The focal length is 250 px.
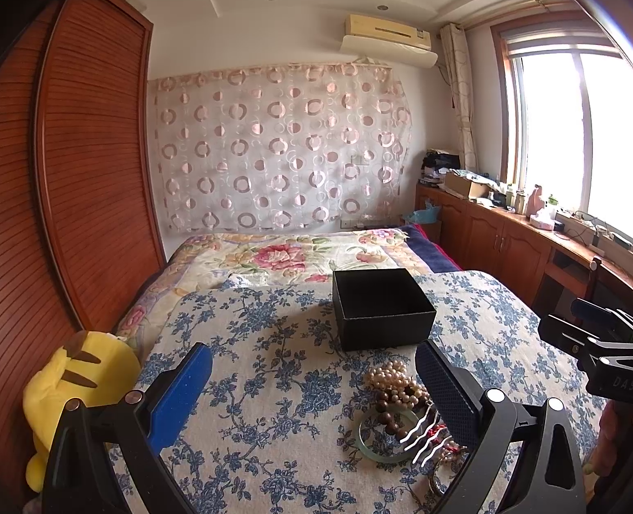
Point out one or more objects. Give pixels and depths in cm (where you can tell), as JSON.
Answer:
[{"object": "yellow plush toy", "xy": [77, 387]}, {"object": "floral blanket", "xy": [282, 256], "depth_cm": 128.3}, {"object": "wooden wardrobe", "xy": [69, 179]}, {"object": "open black box", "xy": [381, 312]}, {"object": "green bangle", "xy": [366, 441]}]

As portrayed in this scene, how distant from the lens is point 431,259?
122.1 cm

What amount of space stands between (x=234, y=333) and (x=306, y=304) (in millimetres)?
133

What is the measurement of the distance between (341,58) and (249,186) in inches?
56.24

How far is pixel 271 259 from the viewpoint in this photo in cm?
126.3

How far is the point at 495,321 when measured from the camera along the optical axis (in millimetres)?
350

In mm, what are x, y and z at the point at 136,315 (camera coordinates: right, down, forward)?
(-620, 190, 690)

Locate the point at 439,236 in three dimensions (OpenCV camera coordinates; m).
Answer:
(1.032, -0.183, 1.940)

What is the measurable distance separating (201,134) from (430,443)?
2300 millimetres

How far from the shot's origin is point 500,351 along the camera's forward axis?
0.287 m

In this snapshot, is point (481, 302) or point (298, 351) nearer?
point (298, 351)

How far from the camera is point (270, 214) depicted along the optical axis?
218.3cm

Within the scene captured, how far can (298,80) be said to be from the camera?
1.738 m

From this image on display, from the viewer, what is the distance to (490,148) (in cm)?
162.8

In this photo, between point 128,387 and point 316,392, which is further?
point 128,387

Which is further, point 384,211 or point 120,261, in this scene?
point 384,211

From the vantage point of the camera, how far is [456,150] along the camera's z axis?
6.556 feet

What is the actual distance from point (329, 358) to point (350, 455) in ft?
0.458
